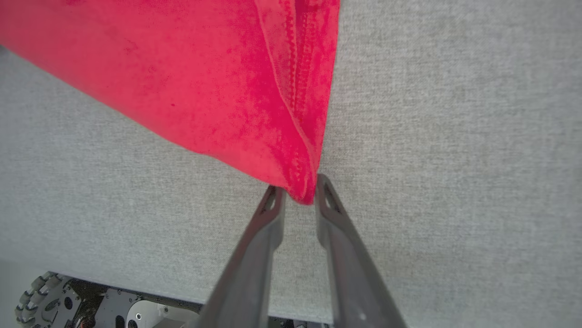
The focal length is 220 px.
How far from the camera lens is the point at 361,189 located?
0.389ft

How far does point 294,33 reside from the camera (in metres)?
0.108

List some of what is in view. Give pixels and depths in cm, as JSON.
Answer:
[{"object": "red garment", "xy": [204, 69], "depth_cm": 12.3}]

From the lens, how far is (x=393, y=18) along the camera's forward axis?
0.106 metres

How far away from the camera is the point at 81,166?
0.148 metres

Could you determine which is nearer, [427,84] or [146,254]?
[427,84]

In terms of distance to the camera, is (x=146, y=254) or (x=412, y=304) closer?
(x=412, y=304)

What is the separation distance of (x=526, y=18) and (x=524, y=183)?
76mm

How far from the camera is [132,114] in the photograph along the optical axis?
0.133 m

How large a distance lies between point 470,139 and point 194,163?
0.482ft

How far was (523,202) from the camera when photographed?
10.4 cm

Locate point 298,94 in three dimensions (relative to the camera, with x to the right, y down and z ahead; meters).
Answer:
(0.003, -0.034, 0.113)

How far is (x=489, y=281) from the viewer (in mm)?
111

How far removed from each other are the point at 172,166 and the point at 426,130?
0.469 ft

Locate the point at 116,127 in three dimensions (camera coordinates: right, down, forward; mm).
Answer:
(-112, -23, 140)

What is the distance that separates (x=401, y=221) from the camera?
0.116m

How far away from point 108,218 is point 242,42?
14.4 centimetres

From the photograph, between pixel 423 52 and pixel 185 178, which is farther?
pixel 185 178
